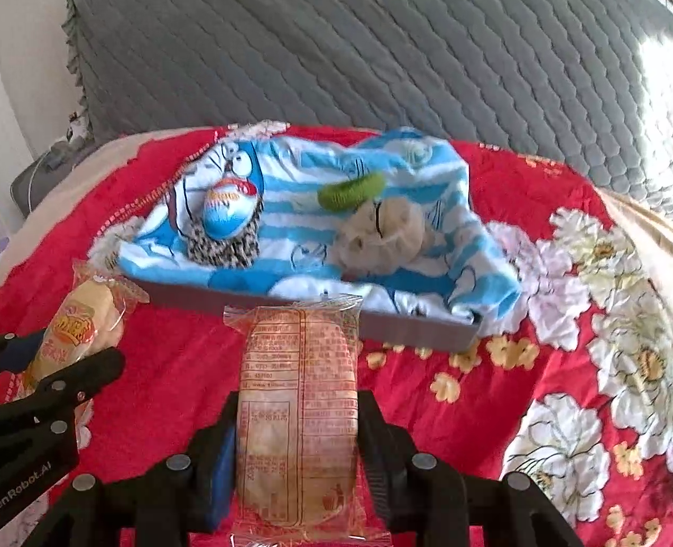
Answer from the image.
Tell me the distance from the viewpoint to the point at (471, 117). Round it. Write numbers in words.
Fifty-two centimetres.
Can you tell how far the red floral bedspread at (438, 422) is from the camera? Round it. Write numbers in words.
Twenty centimetres.
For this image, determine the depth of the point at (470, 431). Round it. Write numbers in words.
Eighteen centimetres.
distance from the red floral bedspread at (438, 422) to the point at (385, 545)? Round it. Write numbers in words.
Nine centimetres.
